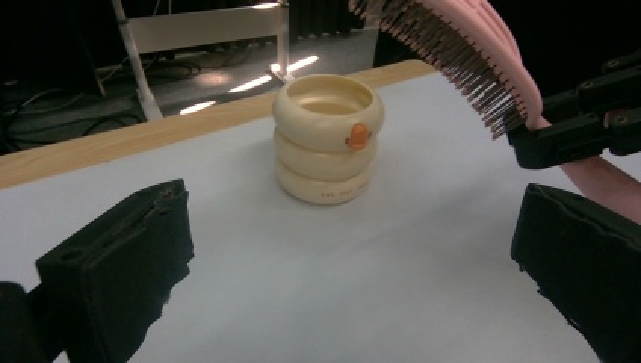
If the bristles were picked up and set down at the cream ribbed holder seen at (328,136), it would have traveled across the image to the left.
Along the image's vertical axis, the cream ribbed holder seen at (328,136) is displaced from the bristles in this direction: down.
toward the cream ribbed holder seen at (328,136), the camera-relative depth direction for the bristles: farther
